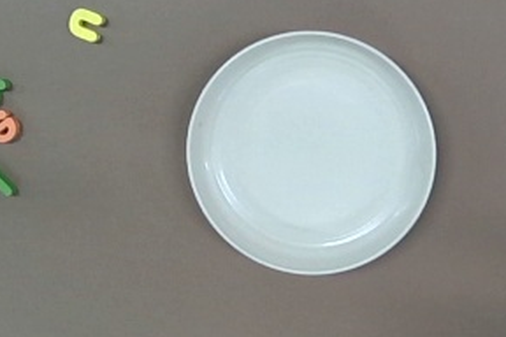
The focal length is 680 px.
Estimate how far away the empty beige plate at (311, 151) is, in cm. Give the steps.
Real span ~ 20.0 cm
Opposite edges: (187, 153), (436, 153)
Span in the image = 436 - 187 = 249 px
Depth = focal length * real span / span in the image = 680 * 20.0 / 249 = 54.6 cm
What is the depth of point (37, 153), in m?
0.57
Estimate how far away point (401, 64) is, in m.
0.55
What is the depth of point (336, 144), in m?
0.56
